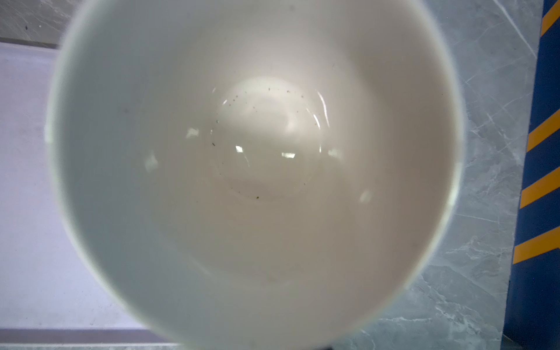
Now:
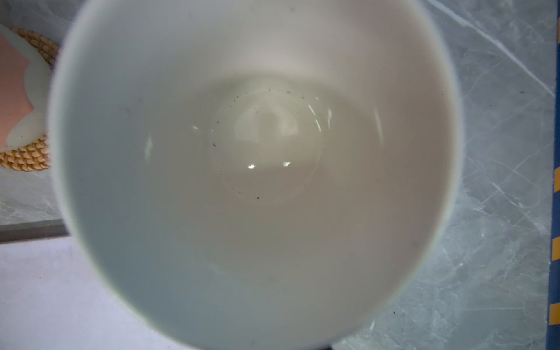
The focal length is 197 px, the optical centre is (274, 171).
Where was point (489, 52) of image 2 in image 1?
[495, 12]
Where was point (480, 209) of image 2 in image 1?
[476, 132]
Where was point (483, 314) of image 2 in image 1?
[468, 221]
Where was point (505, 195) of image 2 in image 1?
[495, 126]
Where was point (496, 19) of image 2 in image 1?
out of view
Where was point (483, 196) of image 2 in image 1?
[479, 122]
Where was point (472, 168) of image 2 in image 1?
[474, 98]
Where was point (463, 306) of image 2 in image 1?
[454, 210]
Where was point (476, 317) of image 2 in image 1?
[462, 222]
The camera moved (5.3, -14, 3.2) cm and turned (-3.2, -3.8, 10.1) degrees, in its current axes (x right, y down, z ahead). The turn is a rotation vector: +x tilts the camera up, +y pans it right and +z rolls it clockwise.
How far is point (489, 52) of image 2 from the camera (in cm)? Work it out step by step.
In image 1: (495, 12)
Lens distortion: small, but non-square pixels can throw off triangulation
Depth by eye ≈ 18.2 cm
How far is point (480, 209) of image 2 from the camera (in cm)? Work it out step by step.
In image 1: (476, 132)
Lens distortion: small
Without the rotation = (476, 132) rotated by (3.2, 3.8, -10.1) degrees = (497, 78)
Disparity in y = 78 − 209 = -131 px
Pixels from centre = 78 − 171 = -93 px
Depth = (focal length × move down − pixels from centre × move ahead) / disparity = (197 × (-14) − (-93) × 3.2) / (-131) = (-2758 − (-297.6)) / (-131) = -2460.4 / (-131) = 18.8 cm
